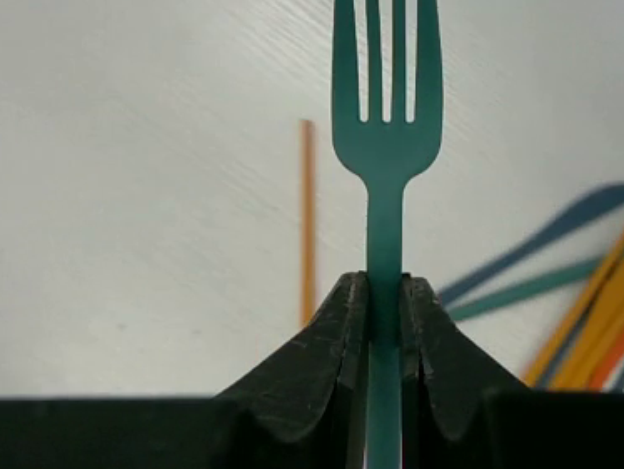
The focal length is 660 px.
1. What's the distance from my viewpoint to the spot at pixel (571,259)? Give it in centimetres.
Approximately 32.3 cm.
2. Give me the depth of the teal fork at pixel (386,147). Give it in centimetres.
Approximately 13.6 cm.
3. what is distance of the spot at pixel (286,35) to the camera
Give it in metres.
Approximately 0.348 m.
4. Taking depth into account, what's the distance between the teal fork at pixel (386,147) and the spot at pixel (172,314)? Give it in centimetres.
Approximately 23.6 cm.
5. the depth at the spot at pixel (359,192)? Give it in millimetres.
Approximately 339 mm.
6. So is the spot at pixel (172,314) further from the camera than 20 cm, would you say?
Yes.
